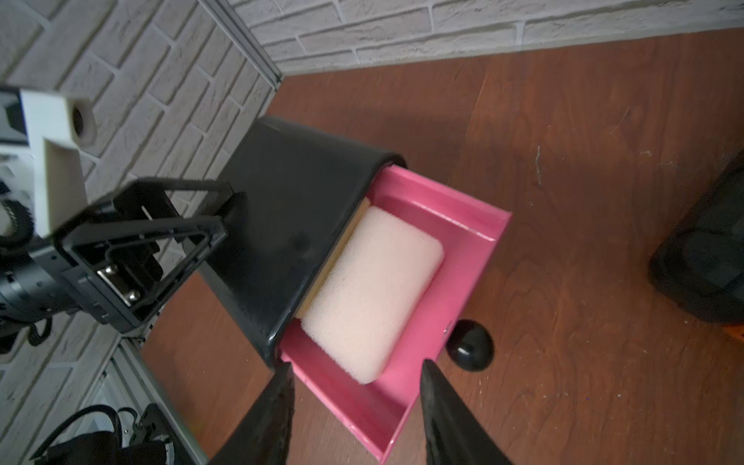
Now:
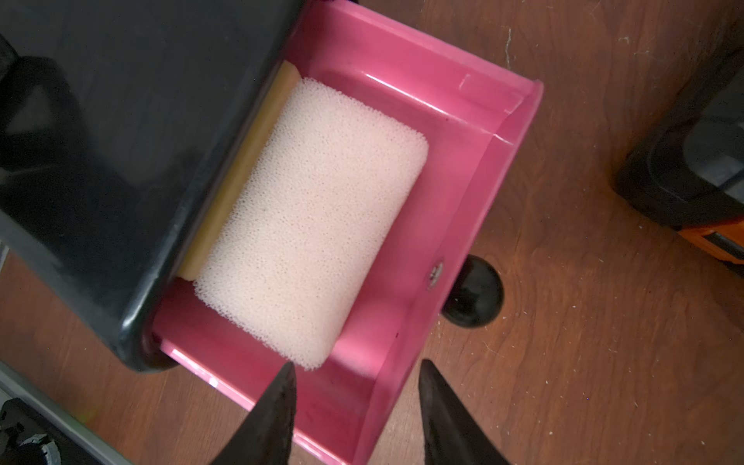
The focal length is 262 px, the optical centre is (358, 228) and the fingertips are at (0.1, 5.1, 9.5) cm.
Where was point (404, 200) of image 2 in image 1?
[428, 279]
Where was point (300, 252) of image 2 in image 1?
[361, 306]
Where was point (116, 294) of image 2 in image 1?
[266, 321]
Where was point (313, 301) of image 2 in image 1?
[367, 338]
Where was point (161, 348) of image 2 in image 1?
[280, 356]
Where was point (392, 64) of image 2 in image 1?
[426, 197]
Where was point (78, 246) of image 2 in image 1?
[252, 293]
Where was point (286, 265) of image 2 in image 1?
[353, 314]
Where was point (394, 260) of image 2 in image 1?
[421, 319]
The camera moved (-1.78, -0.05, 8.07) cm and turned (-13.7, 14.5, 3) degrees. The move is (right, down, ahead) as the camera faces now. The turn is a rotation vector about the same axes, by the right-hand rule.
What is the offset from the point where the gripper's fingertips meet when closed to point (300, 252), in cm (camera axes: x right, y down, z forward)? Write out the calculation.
Match in image 1: (361, 306)
Lens distortion: small
With the camera's turn undone = (361, 306) rotated by (13.7, -14.5, -3) degrees = (297, 244)
Disparity in y = 244 − 252 = -8 px, too small to triangulate
Depth by eye ≈ 12.5 cm
Right of the camera = (x − centre x) × depth / focal length = (300 − 358) × 12.5 / 262 = -2.8 cm
Down from the camera = (y − centre y) × depth / focal length = (252 − 228) × 12.5 / 262 = 1.1 cm
Offset = (right, down, depth) − fingertips = (-2.8, 1.1, 12.5) − (0.1, 5.1, 9.5) = (-2.9, -4.0, 3.0) cm
If I closed now, would that point be between the fingertips? no
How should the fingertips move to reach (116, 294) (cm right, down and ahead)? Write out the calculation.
Match in image 1: (266, 321)
Lens distortion: small
With the camera's turn undone = (266, 321) rotated by (13.7, -14.5, -3) degrees = (195, 268)
Disparity in x = 195 − 116 = 79 px
Pixels from centre = 195 − 358 = -163 px
Depth = (focal length × move right − pixels from centre × move ahead) / disparity = (262 × (-1.78) − (-163) × 8.07) / 79 = (-466.36 − (-1315.41)) / 79 = 849.05 / 79 = 10.7 cm
Right of the camera = (x − centre x) × depth / focal length = (116 − 358) × 10.7 / 262 = -9.9 cm
Down from the camera = (y − centre y) × depth / focal length = (294 − 228) × 10.7 / 262 = 2.7 cm
Offset = (right, down, depth) − fingertips = (-9.9, 2.7, 10.7) − (0.1, 5.1, 9.5) = (-10.0, -2.4, 1.2) cm
If I closed now, would that point be between the fingertips? no
